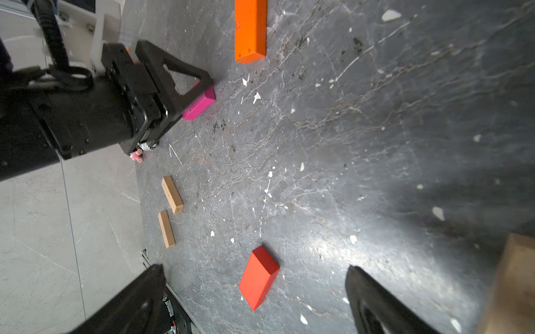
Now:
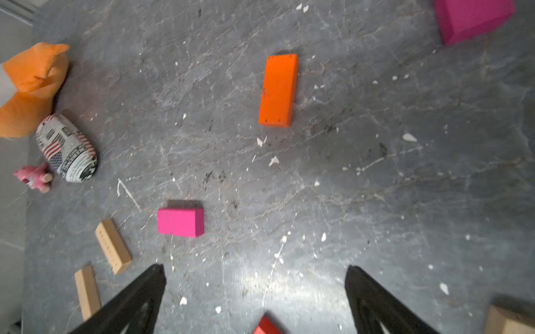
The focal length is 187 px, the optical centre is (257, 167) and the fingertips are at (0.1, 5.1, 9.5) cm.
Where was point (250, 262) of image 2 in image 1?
[248, 198]
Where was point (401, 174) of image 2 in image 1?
[381, 71]
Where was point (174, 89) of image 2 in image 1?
[187, 56]
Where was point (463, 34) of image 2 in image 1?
out of view
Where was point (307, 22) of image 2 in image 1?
out of view
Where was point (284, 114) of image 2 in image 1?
[253, 42]
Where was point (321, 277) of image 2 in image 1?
[302, 208]
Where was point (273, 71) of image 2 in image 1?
[241, 1]
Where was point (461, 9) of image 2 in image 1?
out of view
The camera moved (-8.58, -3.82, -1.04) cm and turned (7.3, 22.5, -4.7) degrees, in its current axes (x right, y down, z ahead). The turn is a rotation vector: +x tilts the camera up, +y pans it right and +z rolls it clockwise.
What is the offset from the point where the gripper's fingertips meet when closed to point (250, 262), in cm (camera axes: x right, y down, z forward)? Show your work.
In image 1: (248, 198)
Lens distortion: small
Corrected for the turn = (248, 198) rotated by (-7.3, -22.5, 4.7) degrees = (163, 224)
Shift in x = 163 - 250 = -87 px
Pixels from centre = 163 - 257 = -94 px
Depth = (focal length * move right - pixels from centre * move ahead) / shift = (187 * (-8.58) - (-94) * (-1.04)) / (-87) = (-1604.46 - 97.76) / (-87) = -1702.22 / (-87) = 19.6 cm
Right of the camera ~ -0.7 cm
Down from the camera ~ 9.2 cm
Offset = (right, down, depth) - fingertips = (-0.7, 9.2, 19.6) - (0.1, 5.1, 9.5) = (-0.8, 4.1, 10.1) cm
Would the fingertips close on that exact spot? no
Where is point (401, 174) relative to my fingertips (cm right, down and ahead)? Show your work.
In image 1: (381, 71)
Lens distortion: small
Corrected for the turn = (381, 71) rotated by (-7.3, -22.5, 4.7) degrees = (295, 117)
Shift in x = 295 - 401 = -106 px
Pixels from centre = 295 - 257 = 38 px
Depth = (focal length * move right - pixels from centre * move ahead) / shift = (187 * (-8.58) - 38 * (-1.04)) / (-106) = (-1604.46 - (-39.52)) / (-106) = -1564.94 / (-106) = 14.8 cm
Right of the camera = (x - centre x) * depth / focal length = (401 - 257) * 14.8 / 187 = 11.4 cm
Down from the camera = (y - centre y) * depth / focal length = (174 - 167) * 14.8 / 187 = 0.6 cm
Offset = (right, down, depth) - fingertips = (11.4, 0.6, 14.8) - (0.1, 5.1, 9.5) = (11.3, -4.5, 5.3) cm
Would the fingertips close on that exact spot? no
